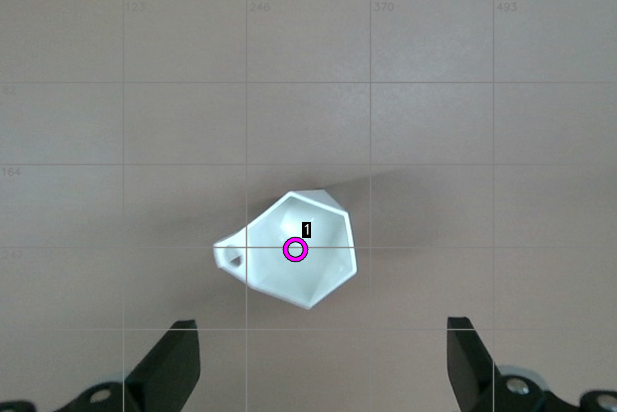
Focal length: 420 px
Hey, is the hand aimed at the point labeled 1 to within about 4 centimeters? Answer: Nope
